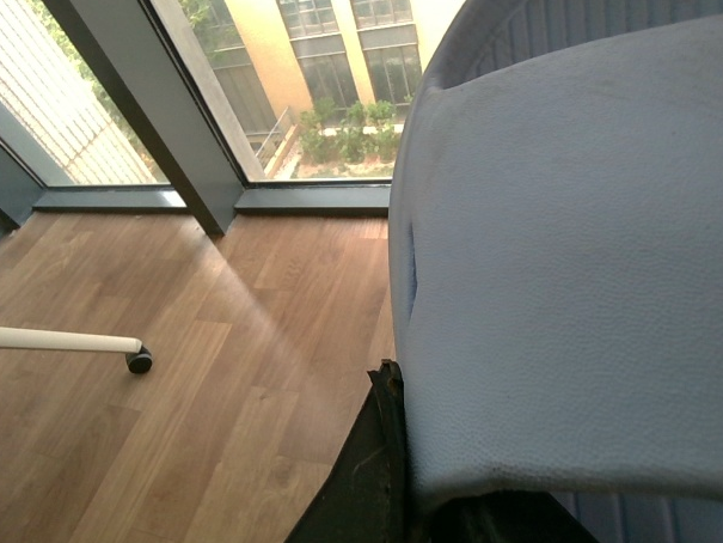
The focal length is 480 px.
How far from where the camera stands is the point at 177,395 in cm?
96.9

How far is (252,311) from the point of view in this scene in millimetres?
1065

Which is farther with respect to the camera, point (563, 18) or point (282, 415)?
point (282, 415)

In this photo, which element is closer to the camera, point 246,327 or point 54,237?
point 246,327

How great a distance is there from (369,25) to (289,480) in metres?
0.967

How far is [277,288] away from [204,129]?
55.5 cm

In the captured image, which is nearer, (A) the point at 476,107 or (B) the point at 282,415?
(A) the point at 476,107

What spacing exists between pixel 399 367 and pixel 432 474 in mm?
20

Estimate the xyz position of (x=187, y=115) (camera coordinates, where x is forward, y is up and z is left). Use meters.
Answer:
(1.271, 0.416, 0.465)

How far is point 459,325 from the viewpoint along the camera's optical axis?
0.069m

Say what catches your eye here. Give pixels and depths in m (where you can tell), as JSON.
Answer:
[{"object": "small caster", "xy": [139, 362], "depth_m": 1.043}, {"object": "white leg", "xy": [61, 339]}]

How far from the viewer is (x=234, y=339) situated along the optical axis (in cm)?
102.6

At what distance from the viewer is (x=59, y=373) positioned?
1.103 m

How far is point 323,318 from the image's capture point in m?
0.995

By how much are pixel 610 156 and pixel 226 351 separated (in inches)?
39.85

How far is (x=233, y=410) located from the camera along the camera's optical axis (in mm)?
904

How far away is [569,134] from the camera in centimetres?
7.1

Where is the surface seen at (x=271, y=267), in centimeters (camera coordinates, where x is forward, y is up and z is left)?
(114.7, 1.0, 21.5)
